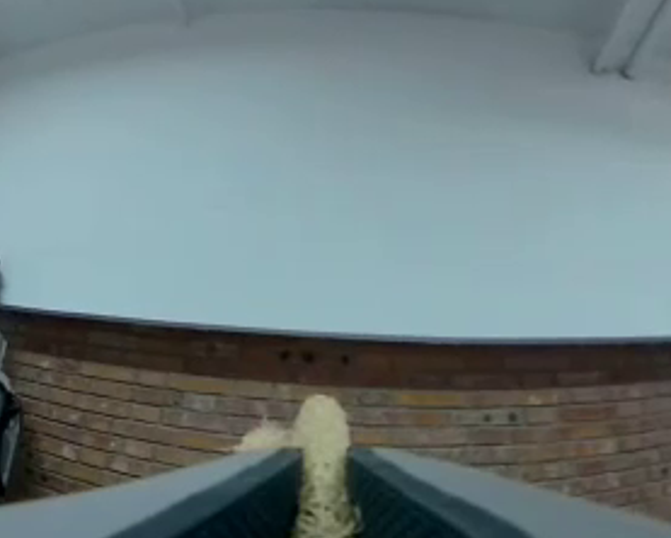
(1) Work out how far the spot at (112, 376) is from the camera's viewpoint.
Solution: 110.3 centimeters
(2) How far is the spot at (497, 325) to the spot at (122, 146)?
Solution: 152.6 centimeters
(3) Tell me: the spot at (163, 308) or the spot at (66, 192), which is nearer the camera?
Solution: the spot at (163, 308)
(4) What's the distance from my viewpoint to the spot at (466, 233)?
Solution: 114.1 centimeters
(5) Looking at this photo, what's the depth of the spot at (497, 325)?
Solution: 102.2 centimeters
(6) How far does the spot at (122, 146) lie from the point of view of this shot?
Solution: 131.8 centimeters
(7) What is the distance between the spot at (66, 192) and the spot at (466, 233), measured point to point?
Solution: 150.3 centimeters
